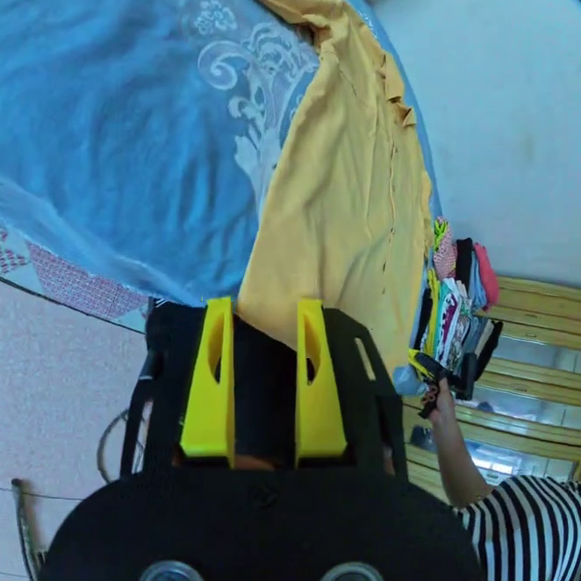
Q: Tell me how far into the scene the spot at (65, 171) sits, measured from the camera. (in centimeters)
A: The camera is 7.4 centimeters from the spot at (65, 171).
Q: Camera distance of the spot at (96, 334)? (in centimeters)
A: That's 43.9 centimeters.
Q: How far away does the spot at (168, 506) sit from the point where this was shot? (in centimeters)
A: About 3.7 centimeters from the camera.
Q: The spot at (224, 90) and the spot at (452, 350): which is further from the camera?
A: the spot at (452, 350)
